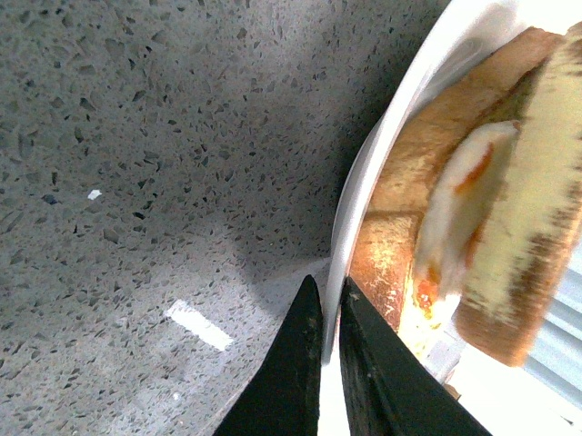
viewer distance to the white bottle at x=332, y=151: No white bottle visible.
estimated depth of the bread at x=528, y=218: 0.101 metres.
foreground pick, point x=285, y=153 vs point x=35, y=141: Point x=35, y=141.
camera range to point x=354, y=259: 0.112 metres.
